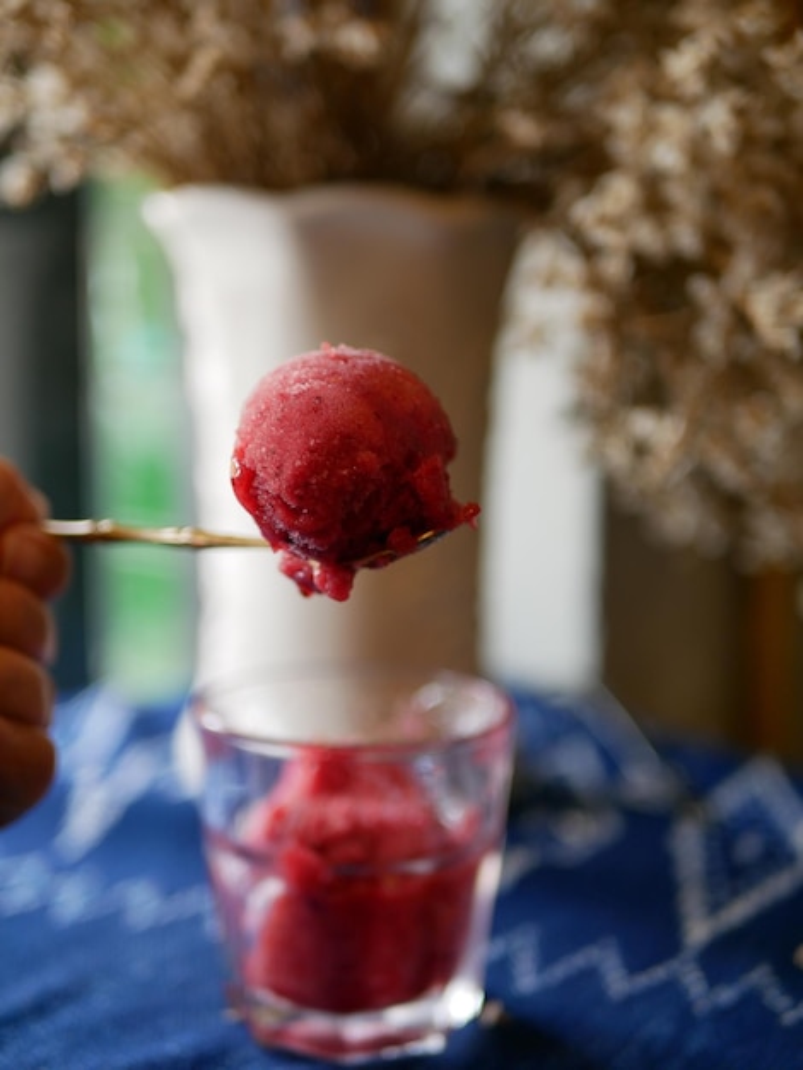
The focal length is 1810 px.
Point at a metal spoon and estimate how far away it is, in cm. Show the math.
Position in the image: (187, 537)
Endpoints: (43, 527), (436, 540)
Size in pixels = sqrt((436 - 43)**2 + (540 - 527)**2) = 393 px
True size ~ 8.5 cm
Depth = focal length * true size / size in pixels = 1810 * 8.5 / 393 = 39.1 cm
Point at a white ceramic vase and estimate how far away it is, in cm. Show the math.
Position in the image: (299, 308)
Endpoints: (334, 185), (337, 657)
Size in pixels = sqrt((337 - 334)**2 + (657 - 185)**2) = 472 px
True size ~ 13.9 cm
Depth = focal length * true size / size in pixels = 1810 * 13.9 / 472 = 53.3 cm
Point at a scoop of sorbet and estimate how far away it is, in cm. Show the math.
Position in the image: (345, 465)
Endpoints: (332, 346), (349, 592)
Size in pixels = sqrt((349 - 332)**2 + (592 - 346)**2) = 247 px
True size ~ 4.9 cm
Depth = focal length * true size / size in pixels = 1810 * 4.9 / 247 = 35.9 cm
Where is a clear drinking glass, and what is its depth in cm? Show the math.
Position in the image: (354, 853)
Endpoints: (354, 1058), (361, 669)
Size in pixels = sqrt((361 - 354)**2 + (1058 - 669)**2) = 389 px
True size ~ 8.9 cm
Depth = focal length * true size / size in pixels = 1810 * 8.9 / 389 = 41.4 cm
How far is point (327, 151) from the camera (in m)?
0.54
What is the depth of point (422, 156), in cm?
55.3
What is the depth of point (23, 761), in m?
0.39
